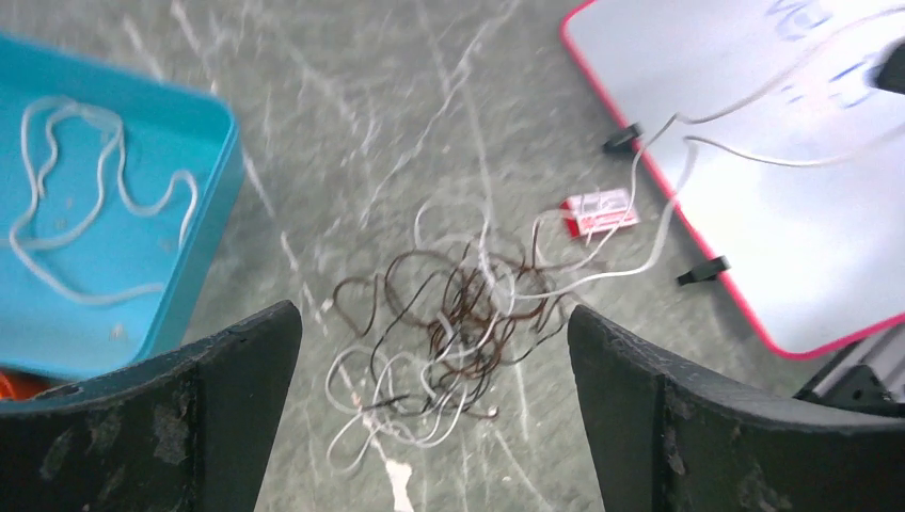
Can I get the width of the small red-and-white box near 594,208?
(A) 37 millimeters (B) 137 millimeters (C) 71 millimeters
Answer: A
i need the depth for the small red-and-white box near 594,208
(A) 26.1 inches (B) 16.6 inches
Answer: B
